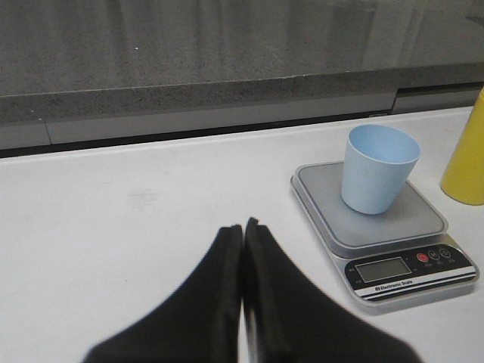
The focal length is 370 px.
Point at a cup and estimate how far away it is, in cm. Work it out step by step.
Location: (372, 192)
Opposite edges: (349, 206), (394, 127)
Size in the image = sqrt((394 - 349)**2 + (206 - 127)**2) = 91 px
Physical size ~ 10.1 cm
Depth = focal length * physical size / size in the image = 370 * 10.1 / 91 = 41.1 cm
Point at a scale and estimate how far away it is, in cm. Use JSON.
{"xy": [395, 255], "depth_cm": 40.0}
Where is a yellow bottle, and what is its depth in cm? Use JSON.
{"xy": [463, 179], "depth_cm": 48.6}
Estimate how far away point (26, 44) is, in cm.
61.2
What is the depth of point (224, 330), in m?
0.06
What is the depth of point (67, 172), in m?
0.51
